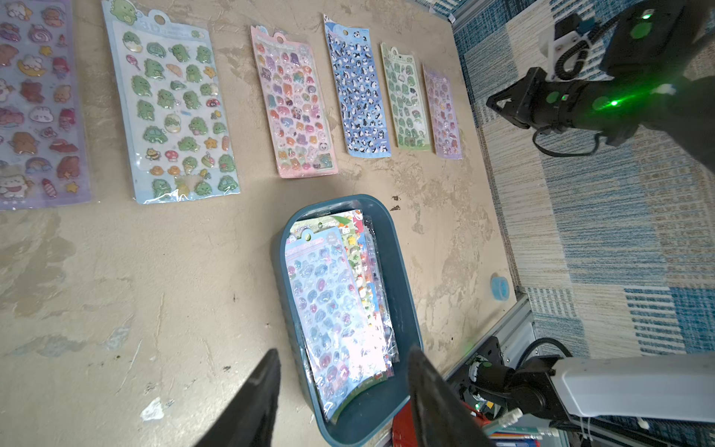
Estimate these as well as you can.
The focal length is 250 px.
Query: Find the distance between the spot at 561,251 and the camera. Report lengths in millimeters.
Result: Around 598 mm.
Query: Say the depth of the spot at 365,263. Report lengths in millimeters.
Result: Around 347 mm.
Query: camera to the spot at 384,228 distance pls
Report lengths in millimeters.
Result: Around 343 mm.
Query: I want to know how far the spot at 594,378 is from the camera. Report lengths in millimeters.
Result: Around 331 mm.
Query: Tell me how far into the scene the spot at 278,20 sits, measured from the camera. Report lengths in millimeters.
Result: Around 353 mm.
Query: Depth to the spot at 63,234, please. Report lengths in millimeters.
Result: Around 207 mm.
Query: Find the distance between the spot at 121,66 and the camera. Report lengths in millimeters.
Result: Around 239 mm.
